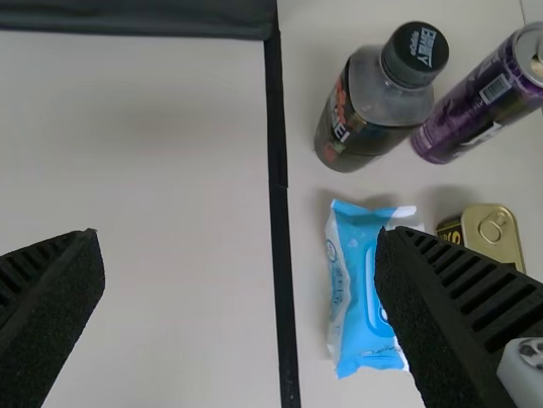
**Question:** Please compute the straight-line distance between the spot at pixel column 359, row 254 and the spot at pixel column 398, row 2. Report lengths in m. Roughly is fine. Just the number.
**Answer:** 0.33

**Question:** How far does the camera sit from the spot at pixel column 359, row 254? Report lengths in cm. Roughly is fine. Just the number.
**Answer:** 33

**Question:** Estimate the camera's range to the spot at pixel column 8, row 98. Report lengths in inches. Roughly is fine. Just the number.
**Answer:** 15

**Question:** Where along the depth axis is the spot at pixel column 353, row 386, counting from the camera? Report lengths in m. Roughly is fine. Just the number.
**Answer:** 0.36

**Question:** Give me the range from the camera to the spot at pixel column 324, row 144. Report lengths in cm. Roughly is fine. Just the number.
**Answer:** 38

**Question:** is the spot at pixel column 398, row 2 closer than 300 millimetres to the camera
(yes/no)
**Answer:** No

